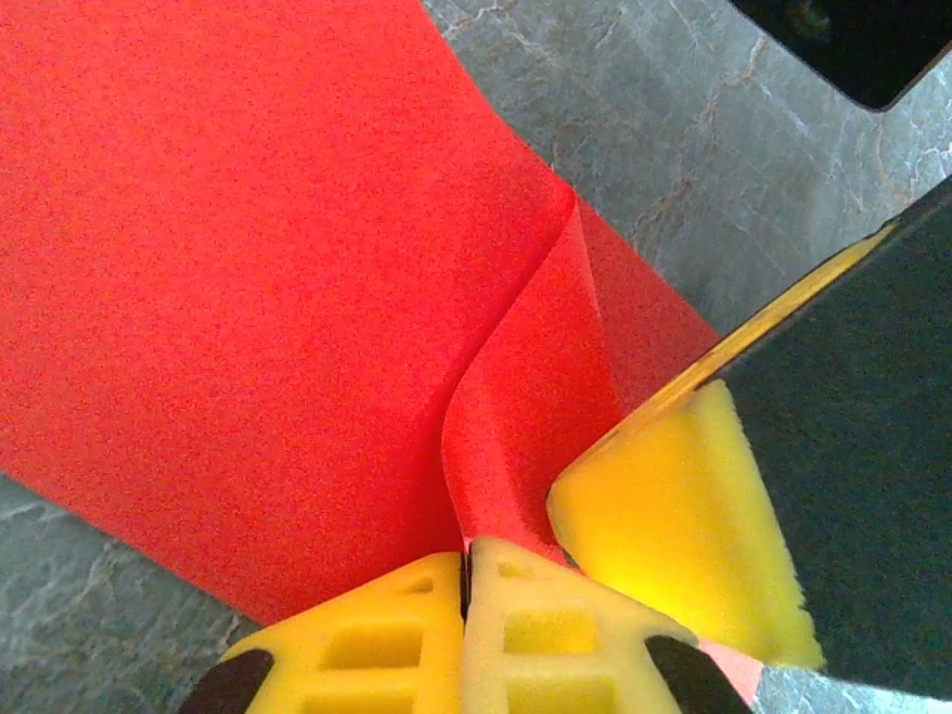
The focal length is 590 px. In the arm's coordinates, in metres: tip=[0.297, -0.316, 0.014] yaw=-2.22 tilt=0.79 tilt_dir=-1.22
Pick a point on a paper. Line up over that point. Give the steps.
Paper: pixel (267, 268)
Spot straight below the gripper: (469, 572)
Error right in the image ≈ -0.034 m
Error up in the image ≈ 0.047 m
Image right, in the arm's axes = (cos(yaw), sin(yaw)) = (cos(-2.22), sin(-2.22)) = (-0.605, -0.797)
Image up, in the arm's axes = (-sin(yaw), cos(yaw)) = (0.797, -0.605)
Move = error right × image right + error up × image up = -0.034 × (-0.605, -0.797) + 0.047 × (0.797, -0.605) = (0.058, -0.001) m
New position = tip + move = (0.297, -0.316) + (0.058, -0.001) = (0.355, -0.317) m
Length of the move = √(0.058² + (-0.001)²) = 0.058 m
Lined up before moving (within 0.02 m)? 0.058 ≥ 0.02, so no
